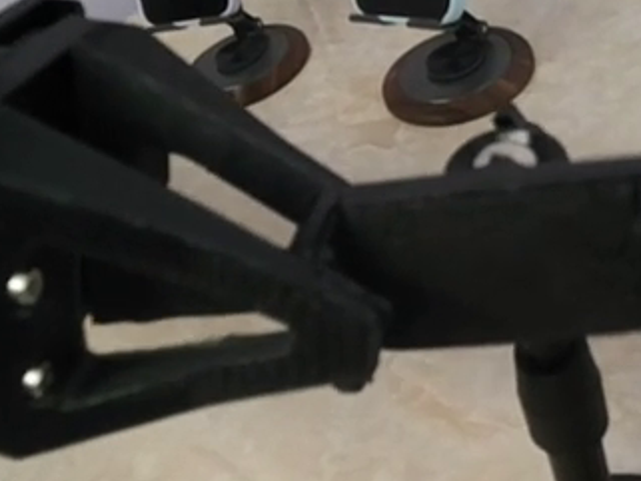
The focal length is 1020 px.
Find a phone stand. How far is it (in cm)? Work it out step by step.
Position in the image: (472, 68)
Opposite edges: (396, 117), (523, 37)
Apparent size = √((523 − 396)² + (117 − 37)²) = 150 px
True size ≈ 9.3 cm
Distance from the camera = focal length × true size ÷ apparent size = 1020 × 9.3 ÷ 150 = 63.2 cm
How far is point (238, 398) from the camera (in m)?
0.189
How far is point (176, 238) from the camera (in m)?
0.167
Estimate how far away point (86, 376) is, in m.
0.191
